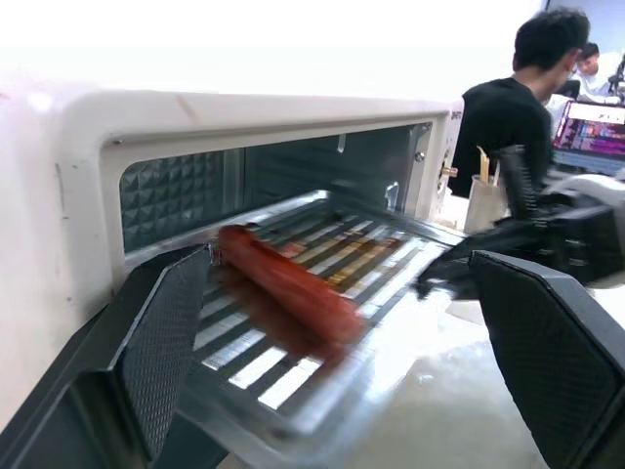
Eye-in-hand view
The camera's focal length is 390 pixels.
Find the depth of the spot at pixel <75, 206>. Its depth is about 9.0cm.
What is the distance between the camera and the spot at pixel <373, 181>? Estimated at 37.1cm.
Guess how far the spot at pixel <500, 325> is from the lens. 8.7cm.
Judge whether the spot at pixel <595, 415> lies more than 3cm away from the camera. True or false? True
